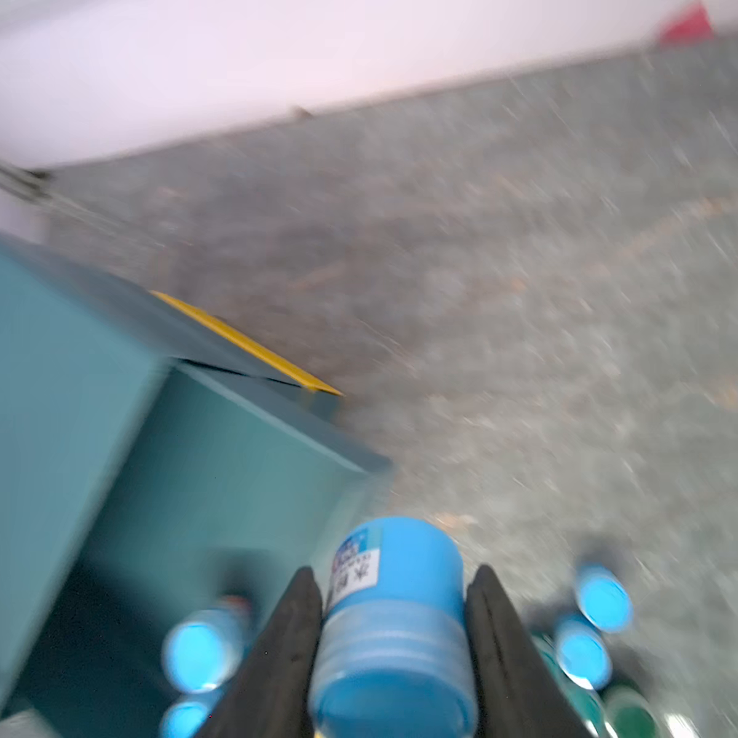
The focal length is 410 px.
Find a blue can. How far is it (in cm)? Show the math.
Pixel: (393, 625)
Opposite edges: (323, 627), (465, 627)
Apparent size = 465 - 323 = 142 px
Real size ≈ 2.6 cm
Depth = focal length × real size / apparent size = 410 × 2.6 / 142 = 7.5 cm
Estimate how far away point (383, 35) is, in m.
0.389
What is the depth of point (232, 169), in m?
0.500
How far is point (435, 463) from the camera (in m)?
0.377
